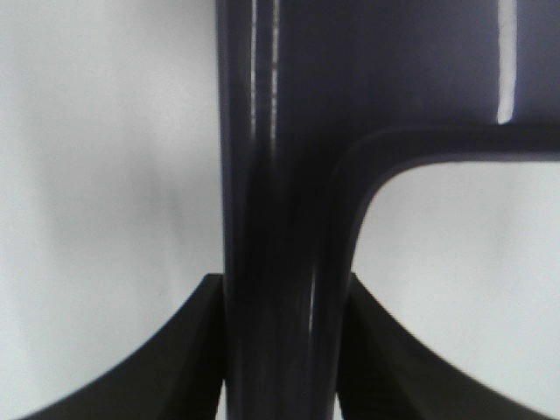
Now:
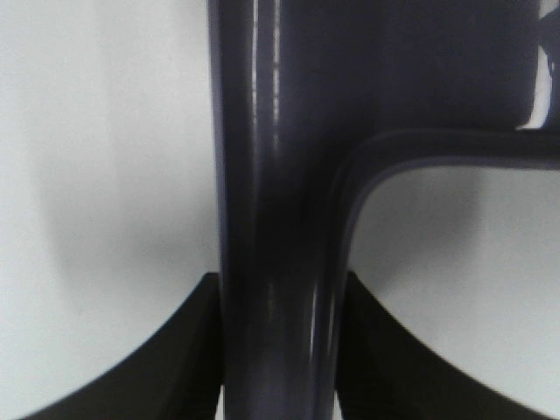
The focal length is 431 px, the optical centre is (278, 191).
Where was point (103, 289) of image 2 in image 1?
[175, 271]
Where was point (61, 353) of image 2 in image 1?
[131, 329]
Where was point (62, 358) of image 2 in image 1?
[131, 334]
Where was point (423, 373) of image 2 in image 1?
on the gripper
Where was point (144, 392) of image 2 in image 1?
on the gripper
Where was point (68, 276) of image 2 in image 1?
[147, 262]
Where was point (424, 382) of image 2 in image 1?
on the gripper
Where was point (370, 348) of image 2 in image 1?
on the gripper
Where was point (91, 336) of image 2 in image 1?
[159, 312]
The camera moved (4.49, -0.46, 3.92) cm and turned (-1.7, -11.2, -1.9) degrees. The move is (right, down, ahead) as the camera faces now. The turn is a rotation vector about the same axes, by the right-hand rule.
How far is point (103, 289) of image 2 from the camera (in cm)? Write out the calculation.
Same point in image 1: (175, 271)
Lens distortion: small
Without the rotation = (175, 271) rotated by (1.7, 11.2, 1.9) degrees = (259, 254)
Parallax in x = 259 - 103 = 156 px
Pixels from centre = 259 - 278 = -19 px
Depth = (focal length * move right - pixels from centre * move ahead) / parallax = (431 * 4.49 - (-19) * 3.92) / 156 = (1935.19 - (-74.48)) / 156 = 2009.67 / 156 = 12.9 cm
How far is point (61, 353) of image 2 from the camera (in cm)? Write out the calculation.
Same point in image 1: (131, 329)
Lens distortion: small
Without the rotation = (131, 329) rotated by (1.7, 11.2, 1.9) degrees = (217, 306)
Parallax in x = 217 - 61 = 156 px
Pixels from centre = 217 - 278 = -61 px
Depth = (focal length * move right - pixels from centre * move ahead) / parallax = (431 * 4.49 - (-61) * 3.92) / 156 = (1935.19 - (-239.12)) / 156 = 2174.31 / 156 = 13.9 cm
